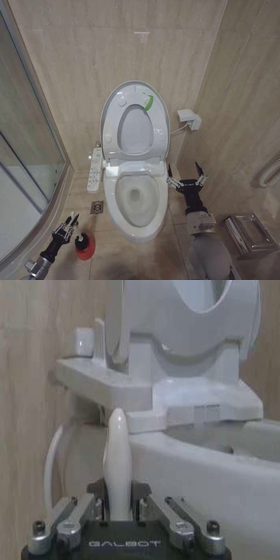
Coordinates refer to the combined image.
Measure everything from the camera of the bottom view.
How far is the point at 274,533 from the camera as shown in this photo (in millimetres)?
316

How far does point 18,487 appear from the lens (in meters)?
0.745

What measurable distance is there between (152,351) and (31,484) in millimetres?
485

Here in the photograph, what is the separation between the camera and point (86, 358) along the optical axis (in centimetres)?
63.3

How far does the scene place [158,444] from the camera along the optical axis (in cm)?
42.7

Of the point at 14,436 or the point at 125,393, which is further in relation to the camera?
the point at 14,436

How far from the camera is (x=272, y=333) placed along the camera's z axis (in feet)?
3.226

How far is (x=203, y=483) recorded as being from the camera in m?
0.356

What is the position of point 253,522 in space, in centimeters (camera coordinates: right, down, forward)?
(13.1, 9.0, 32.5)

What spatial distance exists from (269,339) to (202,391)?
0.509 metres

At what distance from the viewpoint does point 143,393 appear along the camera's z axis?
0.345m

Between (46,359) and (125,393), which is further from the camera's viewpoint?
(46,359)

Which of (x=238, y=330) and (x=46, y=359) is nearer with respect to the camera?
(x=238, y=330)

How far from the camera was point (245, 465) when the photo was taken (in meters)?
0.335

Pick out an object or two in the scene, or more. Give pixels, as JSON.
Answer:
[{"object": "toilet brush", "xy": [117, 462]}]

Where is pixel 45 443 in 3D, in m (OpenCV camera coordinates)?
(-0.296, 0.055, 0.778)

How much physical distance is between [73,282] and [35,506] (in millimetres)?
534

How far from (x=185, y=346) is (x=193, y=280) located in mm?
163
